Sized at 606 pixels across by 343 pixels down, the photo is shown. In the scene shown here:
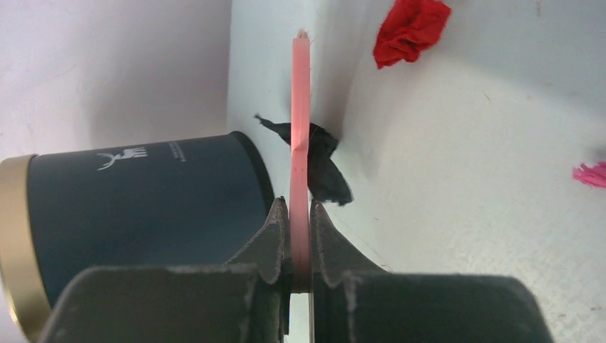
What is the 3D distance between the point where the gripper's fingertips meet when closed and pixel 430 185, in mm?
87

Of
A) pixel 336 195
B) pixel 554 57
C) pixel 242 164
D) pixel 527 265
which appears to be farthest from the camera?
pixel 242 164

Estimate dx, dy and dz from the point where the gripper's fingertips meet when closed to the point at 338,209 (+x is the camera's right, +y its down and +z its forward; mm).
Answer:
(31, 16, 124)

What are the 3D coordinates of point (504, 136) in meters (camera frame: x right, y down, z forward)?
(0.096, -0.017, 0.147)

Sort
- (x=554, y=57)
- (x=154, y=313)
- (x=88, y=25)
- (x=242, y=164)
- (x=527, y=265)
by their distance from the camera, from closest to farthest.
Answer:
(x=154, y=313), (x=554, y=57), (x=527, y=265), (x=242, y=164), (x=88, y=25)

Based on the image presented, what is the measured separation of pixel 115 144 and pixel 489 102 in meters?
0.58

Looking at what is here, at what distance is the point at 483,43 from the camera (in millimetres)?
148

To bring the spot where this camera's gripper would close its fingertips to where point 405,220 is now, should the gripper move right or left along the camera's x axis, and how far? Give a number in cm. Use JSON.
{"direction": "right", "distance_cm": 7.0}

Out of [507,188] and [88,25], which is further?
[88,25]

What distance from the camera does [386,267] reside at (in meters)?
0.23

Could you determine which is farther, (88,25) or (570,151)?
(88,25)

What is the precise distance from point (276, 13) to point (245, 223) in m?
0.24

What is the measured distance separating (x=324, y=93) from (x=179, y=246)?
23.6cm

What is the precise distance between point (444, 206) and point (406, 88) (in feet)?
0.25

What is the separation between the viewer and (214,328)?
1.23 inches

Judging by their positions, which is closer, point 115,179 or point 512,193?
point 512,193

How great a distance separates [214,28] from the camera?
485mm

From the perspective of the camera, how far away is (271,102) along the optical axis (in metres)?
0.35

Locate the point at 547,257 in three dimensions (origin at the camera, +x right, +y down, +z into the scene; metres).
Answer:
(0.111, 0.040, 0.140)

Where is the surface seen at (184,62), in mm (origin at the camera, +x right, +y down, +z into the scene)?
(-200, -179, 503)

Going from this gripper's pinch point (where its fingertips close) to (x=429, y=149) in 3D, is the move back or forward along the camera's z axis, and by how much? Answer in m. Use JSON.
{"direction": "forward", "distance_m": 0.035}

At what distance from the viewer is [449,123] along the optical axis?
0.559 feet

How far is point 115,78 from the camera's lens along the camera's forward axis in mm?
488

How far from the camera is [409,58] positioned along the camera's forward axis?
0.18 m

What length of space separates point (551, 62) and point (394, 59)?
0.08m

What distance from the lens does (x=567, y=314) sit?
0.14 metres
